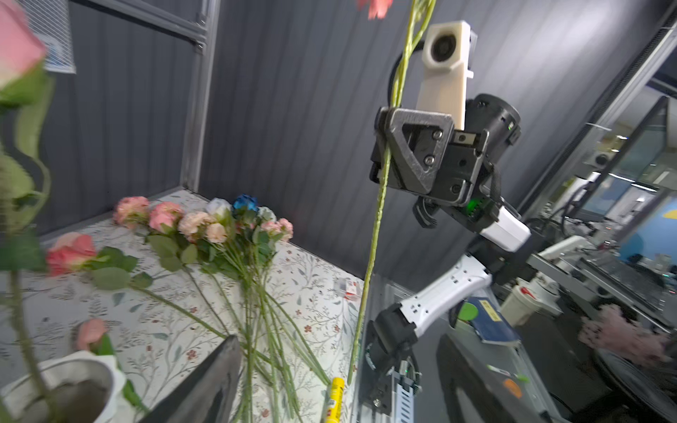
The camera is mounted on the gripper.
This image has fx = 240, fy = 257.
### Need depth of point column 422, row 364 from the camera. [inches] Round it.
24

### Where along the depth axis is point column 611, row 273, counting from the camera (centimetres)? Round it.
48

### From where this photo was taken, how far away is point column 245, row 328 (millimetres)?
509

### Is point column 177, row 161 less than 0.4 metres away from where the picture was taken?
No

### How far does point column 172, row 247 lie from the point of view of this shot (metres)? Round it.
0.56

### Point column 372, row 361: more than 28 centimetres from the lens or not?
Yes

